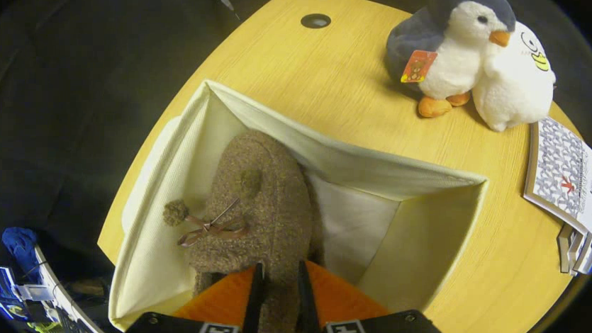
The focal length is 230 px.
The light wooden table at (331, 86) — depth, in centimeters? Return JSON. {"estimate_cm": 31.5}
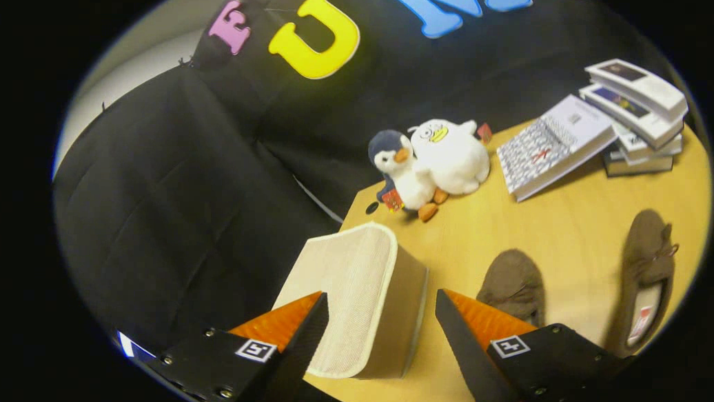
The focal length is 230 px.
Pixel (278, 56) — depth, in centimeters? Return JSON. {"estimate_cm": 58.2}
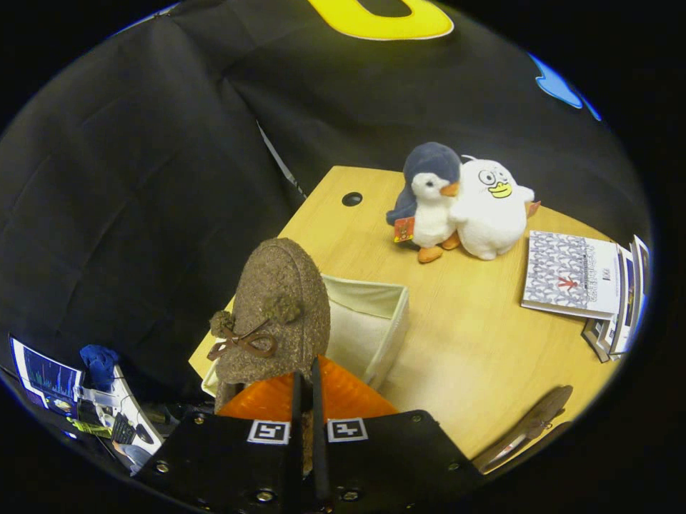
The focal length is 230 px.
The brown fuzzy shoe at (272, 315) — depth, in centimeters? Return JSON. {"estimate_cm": 13.1}
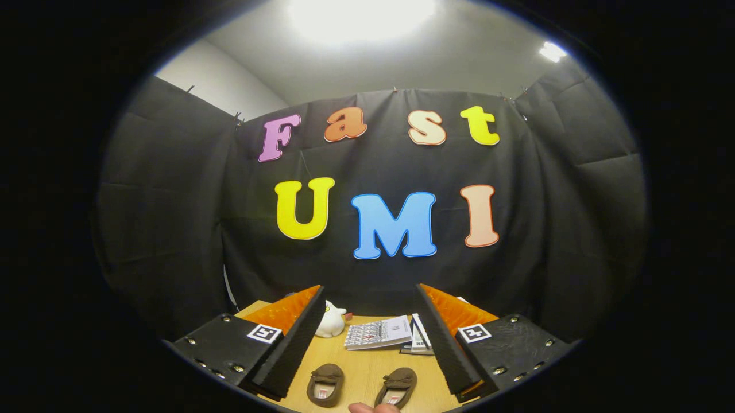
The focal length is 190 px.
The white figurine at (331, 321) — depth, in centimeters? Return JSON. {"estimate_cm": 57.6}
